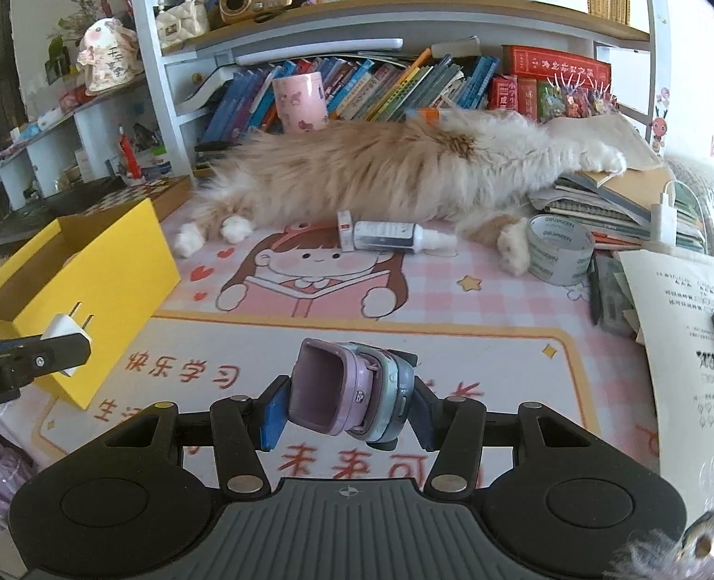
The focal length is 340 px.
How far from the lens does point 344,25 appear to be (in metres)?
0.515

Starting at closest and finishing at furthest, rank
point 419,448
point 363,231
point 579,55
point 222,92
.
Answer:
point 419,448 < point 363,231 < point 579,55 < point 222,92

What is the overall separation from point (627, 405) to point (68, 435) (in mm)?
490

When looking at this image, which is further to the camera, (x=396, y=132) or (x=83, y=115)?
(x=83, y=115)

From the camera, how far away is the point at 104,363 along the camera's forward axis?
27.4 cm

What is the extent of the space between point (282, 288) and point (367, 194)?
0.154 meters

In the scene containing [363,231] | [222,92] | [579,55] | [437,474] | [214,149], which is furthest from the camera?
[214,149]

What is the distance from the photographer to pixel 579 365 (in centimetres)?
24.3

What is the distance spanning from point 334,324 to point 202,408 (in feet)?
0.455

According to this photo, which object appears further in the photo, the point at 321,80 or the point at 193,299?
the point at 321,80

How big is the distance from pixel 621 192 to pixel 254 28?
2.048ft

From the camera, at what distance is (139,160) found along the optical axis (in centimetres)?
79.6

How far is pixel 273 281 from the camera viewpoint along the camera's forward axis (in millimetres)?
375

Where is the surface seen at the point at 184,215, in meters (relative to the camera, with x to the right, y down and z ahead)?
(-0.314, -0.138, 0.569)

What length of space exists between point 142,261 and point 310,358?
0.306m

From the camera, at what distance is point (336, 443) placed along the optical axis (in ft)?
0.720

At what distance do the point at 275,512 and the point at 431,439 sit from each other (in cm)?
5.6

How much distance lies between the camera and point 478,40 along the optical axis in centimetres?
51.7

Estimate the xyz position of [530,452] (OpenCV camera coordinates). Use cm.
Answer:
(3.7, 3.4, 6.2)

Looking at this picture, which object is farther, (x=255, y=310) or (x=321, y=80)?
(x=321, y=80)

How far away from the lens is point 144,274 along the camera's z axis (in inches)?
13.16

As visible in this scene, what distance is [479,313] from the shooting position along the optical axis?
0.304 metres

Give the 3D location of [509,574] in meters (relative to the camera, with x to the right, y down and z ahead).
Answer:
(0.022, 0.039, 0.033)
